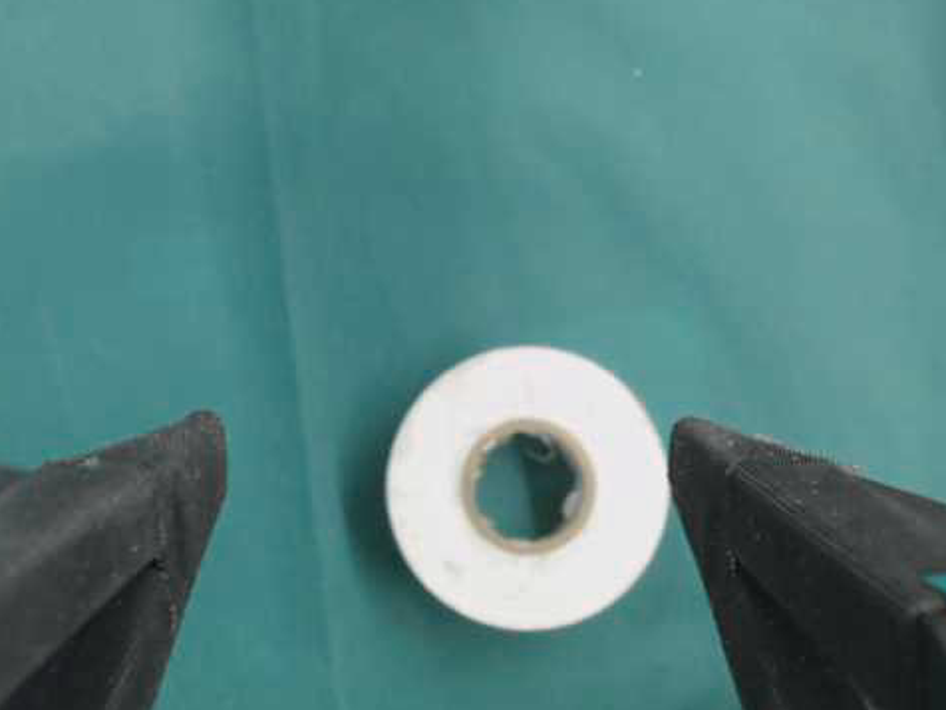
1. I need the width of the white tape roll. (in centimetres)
7.6 cm
